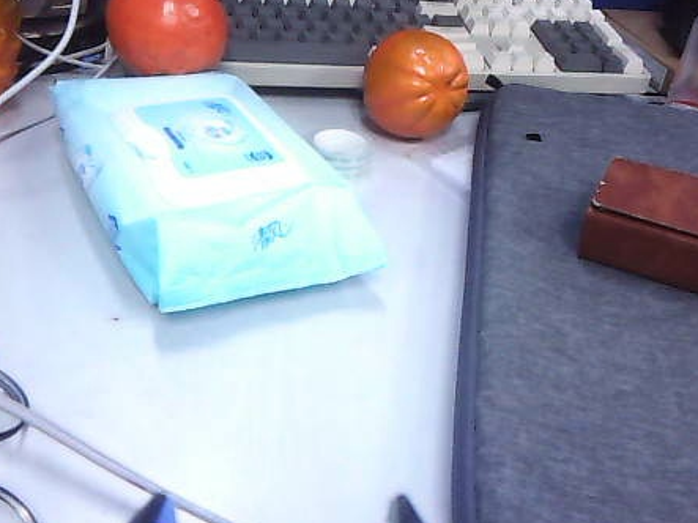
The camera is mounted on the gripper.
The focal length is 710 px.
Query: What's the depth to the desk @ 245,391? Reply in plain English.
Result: The z-distance from the camera to the desk @ 245,391 is 0.312m.
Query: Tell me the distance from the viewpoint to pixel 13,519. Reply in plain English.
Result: The camera sees pixel 13,519 at a depth of 0.252m.
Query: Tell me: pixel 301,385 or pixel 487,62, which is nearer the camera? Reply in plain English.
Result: Of pixel 487,62 and pixel 301,385, the one nearer the lens is pixel 301,385.
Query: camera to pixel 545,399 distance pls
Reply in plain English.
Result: Pixel 545,399 has a depth from the camera of 0.300m.
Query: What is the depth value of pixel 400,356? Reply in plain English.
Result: Looking through the camera, pixel 400,356 is about 0.341m away.
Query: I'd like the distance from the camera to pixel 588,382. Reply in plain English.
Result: Pixel 588,382 has a depth from the camera of 0.312m.
